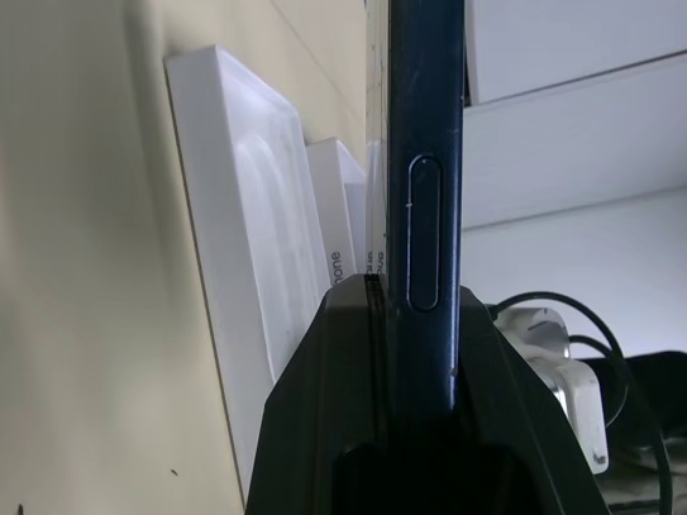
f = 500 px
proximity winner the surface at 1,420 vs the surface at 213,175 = surface at 1,420
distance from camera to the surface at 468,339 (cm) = 7.3
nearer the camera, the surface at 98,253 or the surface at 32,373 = surface at 32,373
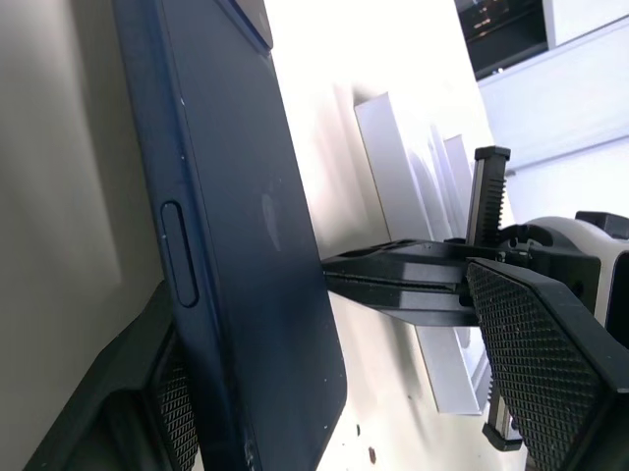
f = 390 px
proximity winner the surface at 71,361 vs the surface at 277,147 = surface at 71,361
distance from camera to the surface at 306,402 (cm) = 9.9
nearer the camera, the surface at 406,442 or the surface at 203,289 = surface at 203,289
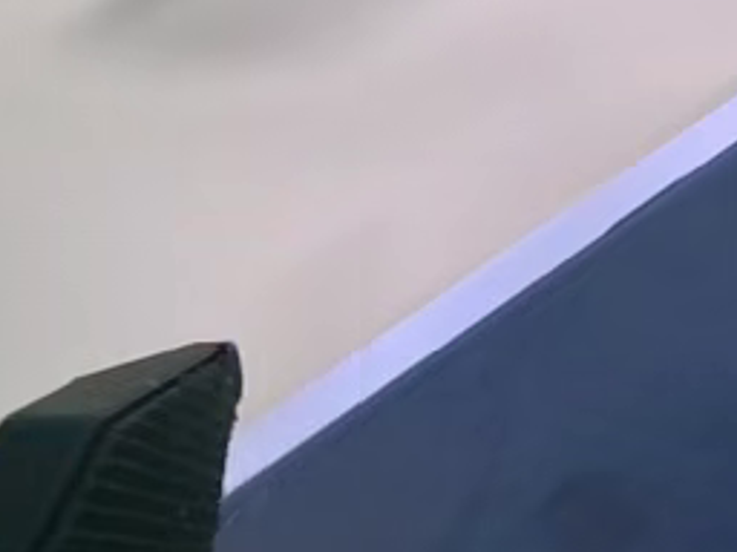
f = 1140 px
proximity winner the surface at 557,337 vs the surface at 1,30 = surface at 557,337
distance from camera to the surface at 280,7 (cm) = 28.2
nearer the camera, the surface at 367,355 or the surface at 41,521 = surface at 41,521
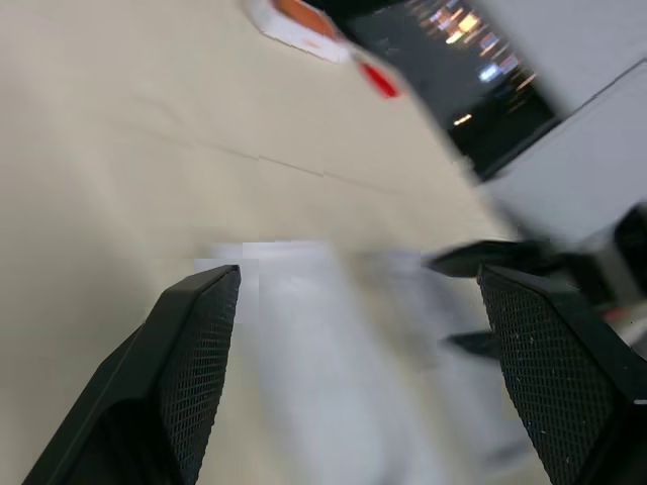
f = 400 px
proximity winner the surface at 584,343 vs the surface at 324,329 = surface at 584,343
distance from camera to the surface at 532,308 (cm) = 7.8
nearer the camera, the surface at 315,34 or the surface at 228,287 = surface at 228,287
